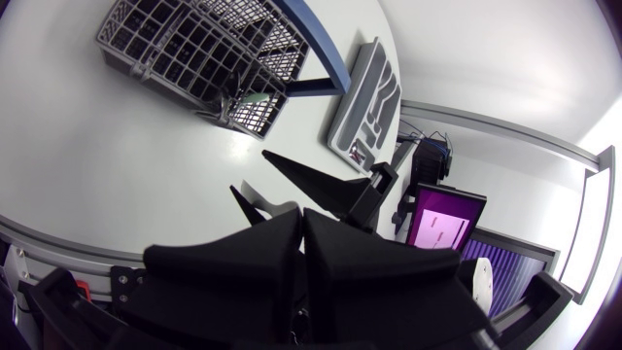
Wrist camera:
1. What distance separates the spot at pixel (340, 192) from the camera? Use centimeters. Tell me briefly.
Estimated at 15.6 centimetres.
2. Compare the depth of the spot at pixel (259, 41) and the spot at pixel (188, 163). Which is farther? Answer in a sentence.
The spot at pixel (188, 163) is deeper.
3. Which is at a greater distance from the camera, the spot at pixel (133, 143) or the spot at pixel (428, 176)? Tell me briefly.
Probably the spot at pixel (428, 176).
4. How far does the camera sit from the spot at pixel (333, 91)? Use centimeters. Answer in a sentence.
I'd say 20.7 centimetres.
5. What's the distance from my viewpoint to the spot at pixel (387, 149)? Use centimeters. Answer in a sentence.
It's 90.6 centimetres away.
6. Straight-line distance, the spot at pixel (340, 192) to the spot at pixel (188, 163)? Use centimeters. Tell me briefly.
~25.0 centimetres
